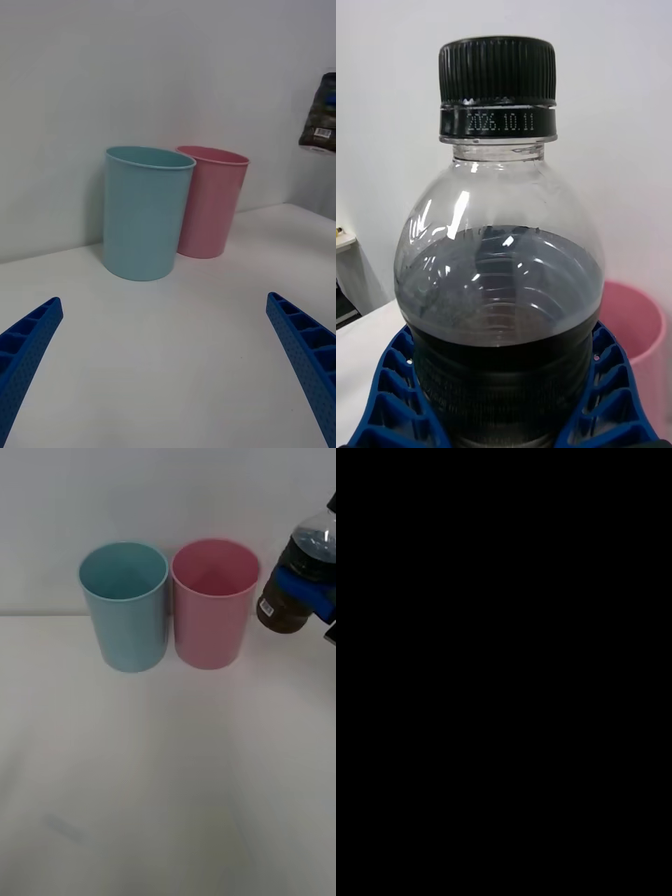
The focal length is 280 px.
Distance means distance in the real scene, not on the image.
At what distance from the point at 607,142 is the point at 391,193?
27.65 inches

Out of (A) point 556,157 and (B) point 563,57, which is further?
(A) point 556,157

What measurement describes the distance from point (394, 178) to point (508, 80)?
79.7 centimetres

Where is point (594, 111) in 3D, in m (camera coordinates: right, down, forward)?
(0.108, -0.132, 0.317)

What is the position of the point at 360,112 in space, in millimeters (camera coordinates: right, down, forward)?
(-420, -337, 812)

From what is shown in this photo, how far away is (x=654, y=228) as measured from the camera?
31.3 cm

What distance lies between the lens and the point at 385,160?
31.42 inches

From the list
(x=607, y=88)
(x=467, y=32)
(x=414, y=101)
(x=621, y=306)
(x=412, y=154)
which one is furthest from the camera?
(x=412, y=154)

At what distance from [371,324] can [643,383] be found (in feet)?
2.663

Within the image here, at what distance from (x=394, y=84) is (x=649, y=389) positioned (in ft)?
2.333

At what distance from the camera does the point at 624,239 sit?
34.4 centimetres

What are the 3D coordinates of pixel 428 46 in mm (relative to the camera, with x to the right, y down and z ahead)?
(-130, -325, 490)

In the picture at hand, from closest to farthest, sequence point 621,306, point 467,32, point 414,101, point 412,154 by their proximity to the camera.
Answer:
point 621,306 → point 467,32 → point 414,101 → point 412,154

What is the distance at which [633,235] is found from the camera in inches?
13.12

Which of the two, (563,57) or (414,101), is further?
(414,101)

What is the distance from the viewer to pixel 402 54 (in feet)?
1.839

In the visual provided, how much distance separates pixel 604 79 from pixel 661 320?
26.4cm

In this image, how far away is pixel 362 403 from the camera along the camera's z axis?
545 mm

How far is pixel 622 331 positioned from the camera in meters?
0.358

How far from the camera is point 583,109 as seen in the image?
325 mm

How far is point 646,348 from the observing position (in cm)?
32.0

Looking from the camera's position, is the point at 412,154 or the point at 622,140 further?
the point at 412,154

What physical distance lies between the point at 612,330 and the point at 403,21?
0.650 metres
